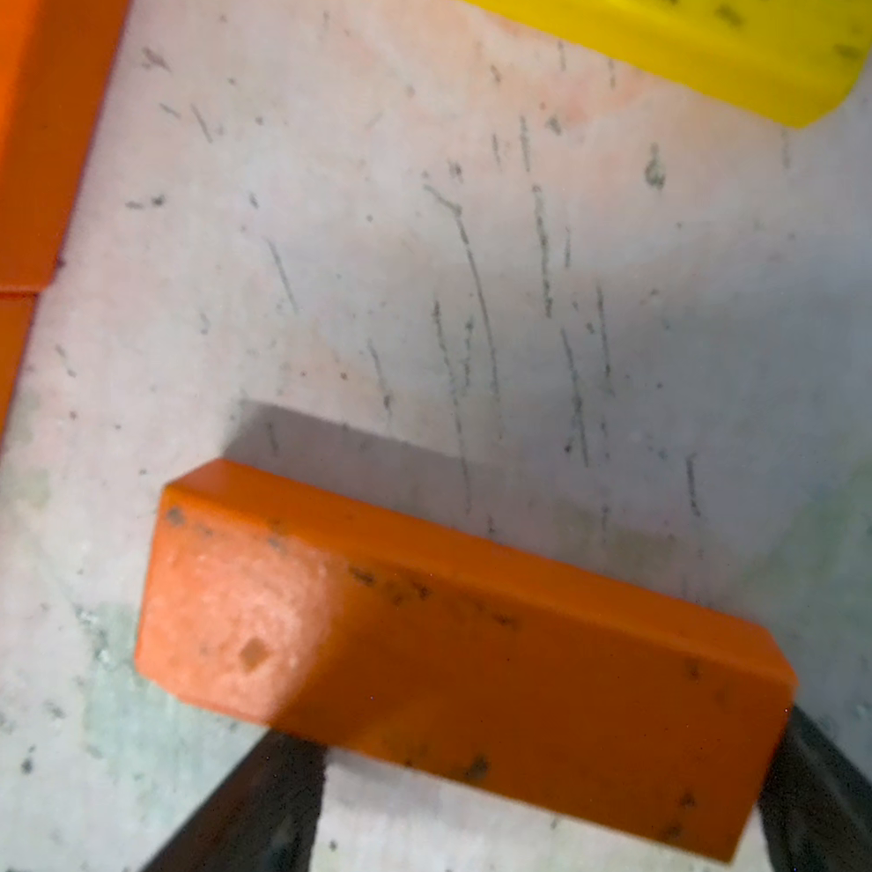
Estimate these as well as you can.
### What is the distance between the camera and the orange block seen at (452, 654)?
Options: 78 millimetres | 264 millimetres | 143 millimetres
78 millimetres

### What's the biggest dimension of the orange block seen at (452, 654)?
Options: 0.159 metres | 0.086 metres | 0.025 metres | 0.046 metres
0.086 metres

